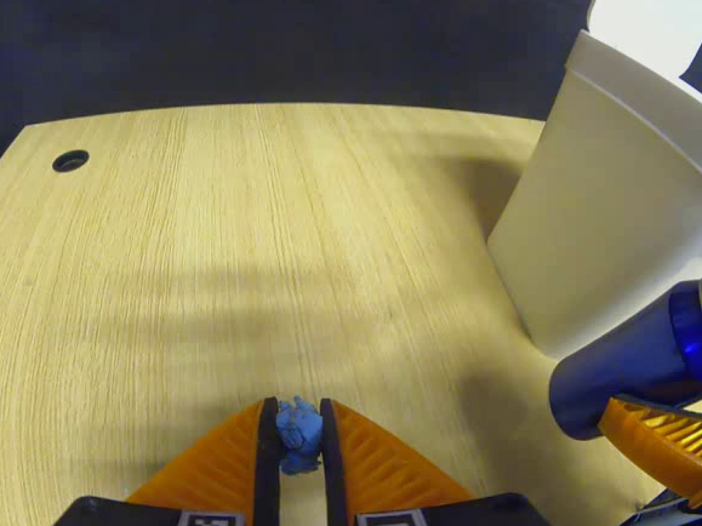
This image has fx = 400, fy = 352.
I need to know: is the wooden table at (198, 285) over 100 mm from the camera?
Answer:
Yes
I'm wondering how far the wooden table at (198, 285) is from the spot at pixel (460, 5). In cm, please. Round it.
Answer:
48 cm
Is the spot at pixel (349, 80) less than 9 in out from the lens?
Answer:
No
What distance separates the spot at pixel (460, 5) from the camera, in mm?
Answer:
380 mm
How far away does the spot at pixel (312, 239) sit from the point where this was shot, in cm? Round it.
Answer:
32 cm
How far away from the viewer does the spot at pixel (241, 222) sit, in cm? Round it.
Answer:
32 cm
